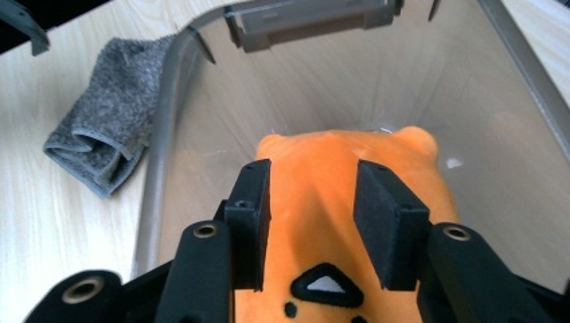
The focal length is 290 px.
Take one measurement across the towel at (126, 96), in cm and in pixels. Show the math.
Actual span ≈ 17.0 cm
Edges: (76, 177), (162, 38)
Apparent span = √((162 − 76)² + (177 − 38)²) = 163 px
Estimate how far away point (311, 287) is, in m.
0.105
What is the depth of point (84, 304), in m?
0.051
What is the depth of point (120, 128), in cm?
24.5
